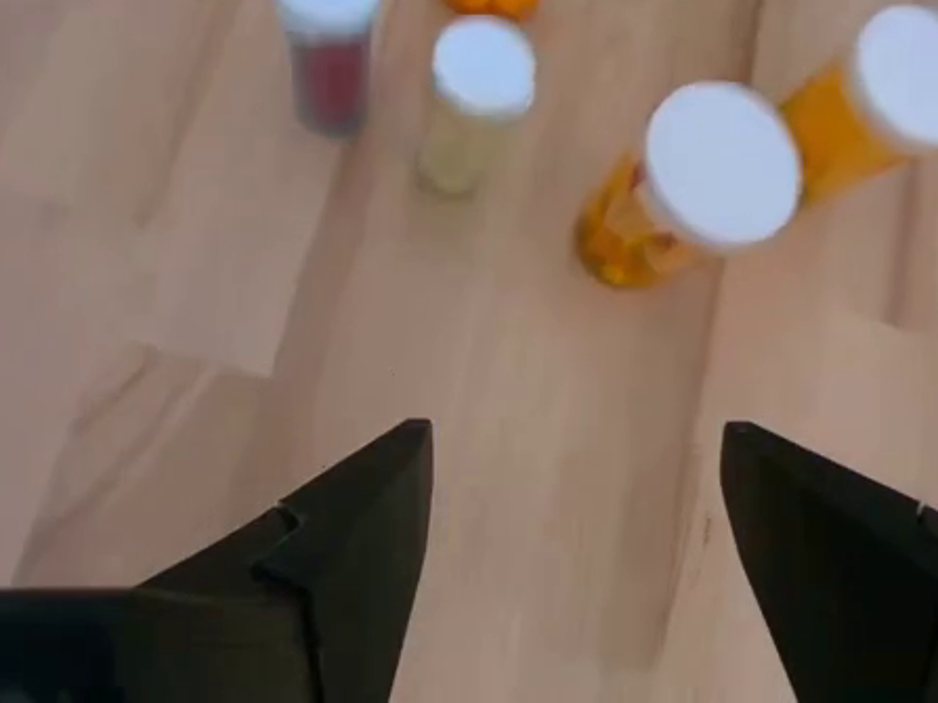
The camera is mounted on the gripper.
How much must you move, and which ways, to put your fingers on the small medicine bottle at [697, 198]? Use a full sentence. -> Along the gripper's own axes, the small medicine bottle at [697, 198] is offset from the fingertips by 1 inch to the right, 1 inch up and 3 inches forward.
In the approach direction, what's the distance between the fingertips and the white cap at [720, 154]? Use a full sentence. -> Only counting the approach direction, the white cap at [720, 154] is forward of the fingertip plane by 3 inches.
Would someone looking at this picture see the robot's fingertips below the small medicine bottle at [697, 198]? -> Yes.
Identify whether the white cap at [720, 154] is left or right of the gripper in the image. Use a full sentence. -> To bring the tool in line with the white cap at [720, 154], nudge it right.
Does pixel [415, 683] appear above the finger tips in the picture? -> No.
